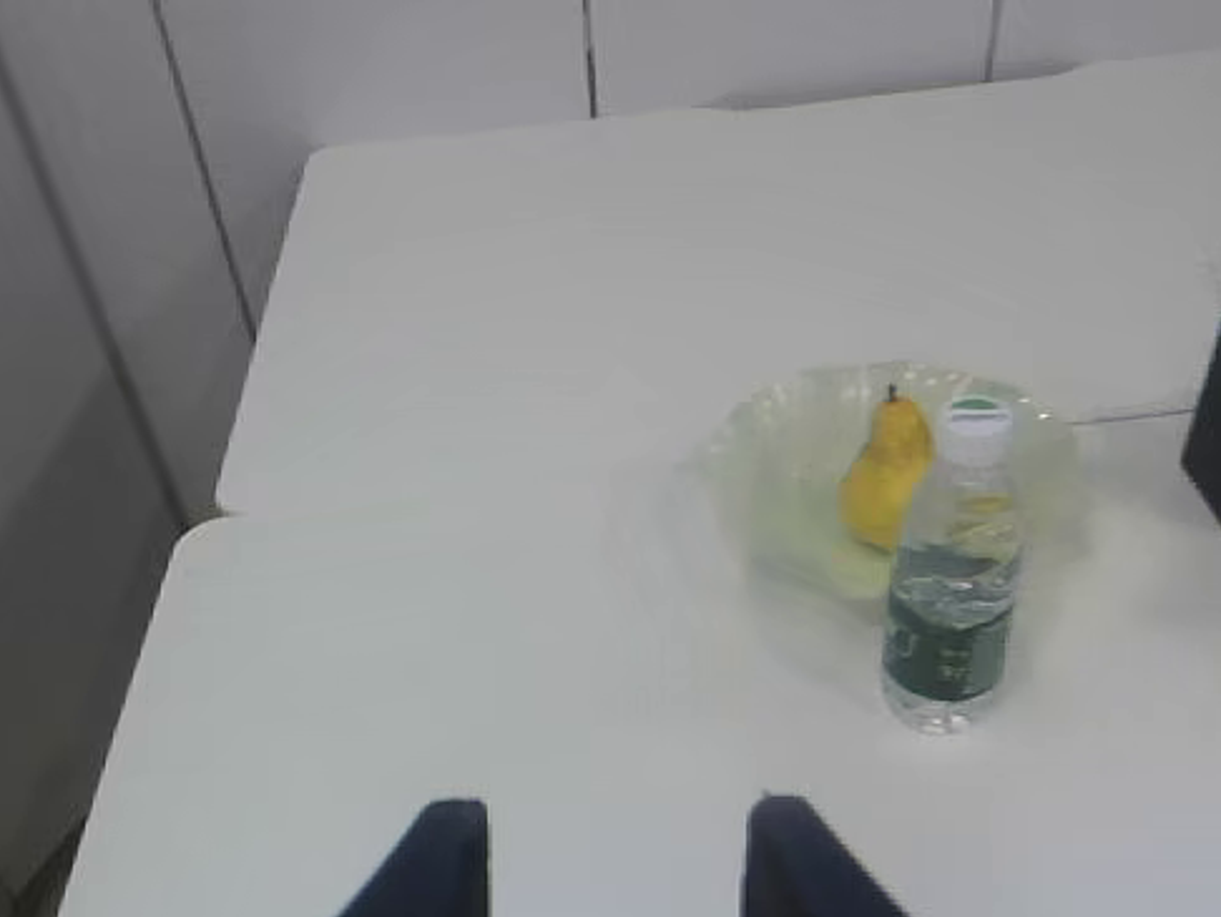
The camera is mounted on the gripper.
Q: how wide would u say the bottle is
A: 54 mm.
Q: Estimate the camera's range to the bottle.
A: 571 mm.
